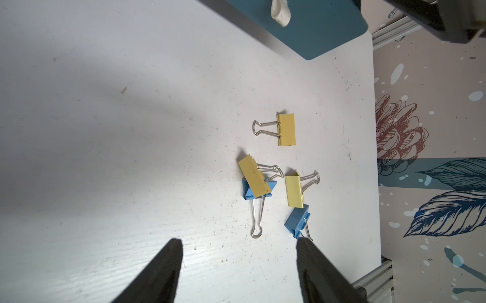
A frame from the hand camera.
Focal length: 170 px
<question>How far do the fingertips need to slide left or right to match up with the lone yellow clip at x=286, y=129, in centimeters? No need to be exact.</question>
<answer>right by 8</answer>
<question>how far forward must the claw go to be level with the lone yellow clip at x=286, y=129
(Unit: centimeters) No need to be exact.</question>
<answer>21</answer>
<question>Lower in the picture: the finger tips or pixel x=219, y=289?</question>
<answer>pixel x=219, y=289</answer>
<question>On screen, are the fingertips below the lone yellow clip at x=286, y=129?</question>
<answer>yes</answer>
